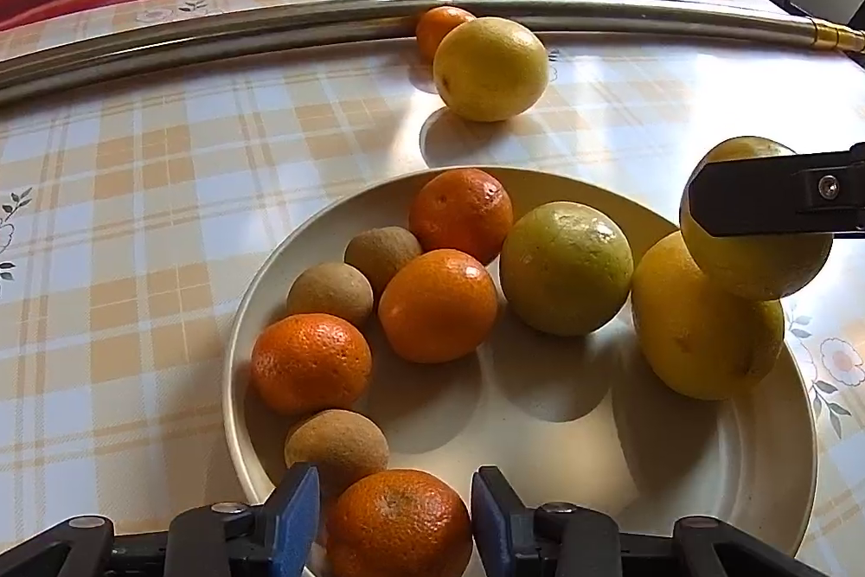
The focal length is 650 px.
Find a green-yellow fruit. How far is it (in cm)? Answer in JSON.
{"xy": [564, 269], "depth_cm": 21.2}
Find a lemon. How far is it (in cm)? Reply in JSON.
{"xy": [490, 70], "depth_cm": 29.4}
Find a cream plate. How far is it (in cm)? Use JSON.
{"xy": [733, 485], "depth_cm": 19.6}
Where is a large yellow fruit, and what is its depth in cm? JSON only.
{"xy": [698, 321], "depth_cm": 19.0}
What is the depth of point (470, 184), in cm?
23.3
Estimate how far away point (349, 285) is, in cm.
21.2
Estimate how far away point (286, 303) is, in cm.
21.5
